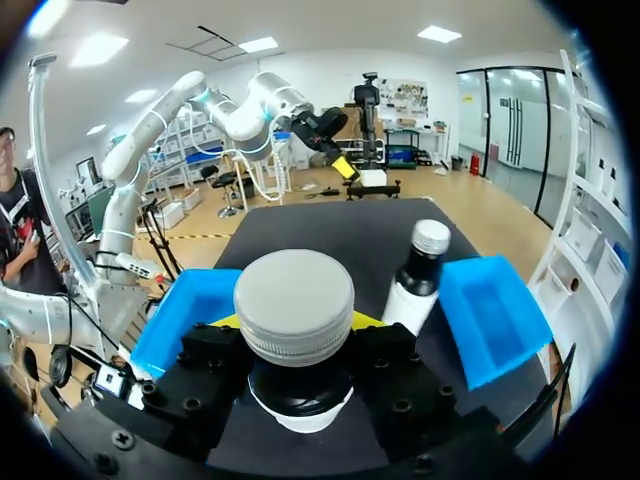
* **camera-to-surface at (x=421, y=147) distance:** 380 centimeters
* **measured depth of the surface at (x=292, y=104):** 41 centimeters
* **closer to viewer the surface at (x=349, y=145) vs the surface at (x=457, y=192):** the surface at (x=457, y=192)
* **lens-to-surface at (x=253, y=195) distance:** 297 centimeters
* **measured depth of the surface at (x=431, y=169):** 345 centimeters
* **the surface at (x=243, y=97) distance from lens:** 351 centimeters
